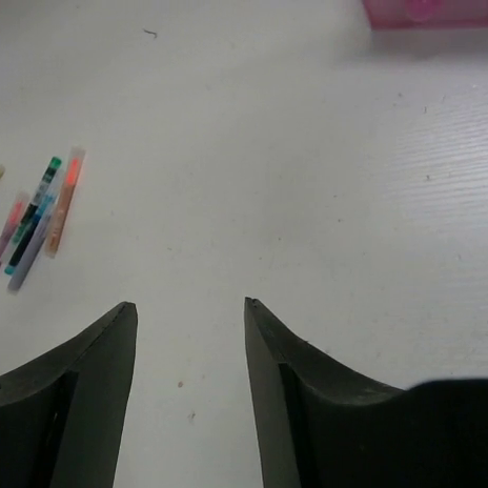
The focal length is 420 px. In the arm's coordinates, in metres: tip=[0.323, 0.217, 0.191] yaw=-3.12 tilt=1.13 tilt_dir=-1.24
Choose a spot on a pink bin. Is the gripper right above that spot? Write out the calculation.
Pink bin: pixel (386, 15)
Where the gripper would land: (329, 313)
Error right in the image ~ 0.058 m
Error up in the image ~ 0.187 m
Image right, in the arm's axes = (cos(yaw), sin(yaw)) = (cos(-3.12), sin(-3.12)) = (-1.000, -0.022)
Image up, in the arm's axes = (-sin(yaw), cos(yaw)) = (0.022, -1.000)
Move = error right * image right + error up * image up = 0.058 * (-1.000, -0.022) + 0.187 * (0.022, -1.000) = (-0.054, -0.188) m
New position = tip + move = (0.323, 0.217) + (-0.054, -0.188) = (0.269, 0.029) m
Length of the move = sqrt((-0.054)**2 + (-0.188)**2) = 0.196 m
Lined up (within 0.02 m)? 0.196 >= 0.02, so no
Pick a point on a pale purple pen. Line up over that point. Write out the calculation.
Pale purple pen: pixel (21, 200)
Where the gripper would land: (329, 313)
Error right in the image ~ -0.343 m
Error up in the image ~ 0.138 m
Image right, in the arm's axes = (cos(yaw), sin(yaw)) = (cos(-3.12), sin(-3.12)) = (-1.000, -0.022)
Image up, in the arm's axes = (-sin(yaw), cos(yaw)) = (0.022, -1.000)
Move = error right * image right + error up * image up = -0.343 * (-1.000, -0.022) + 0.138 * (0.022, -1.000) = (0.346, -0.130) m
New position = tip + move = (0.323, 0.217) + (0.346, -0.130) = (0.669, 0.087) m
Length of the move = sqrt(0.346**2 + (-0.130)**2) = 0.370 m
Lined up to begin with (within 0.02 m)? 0.370 >= 0.02, so no
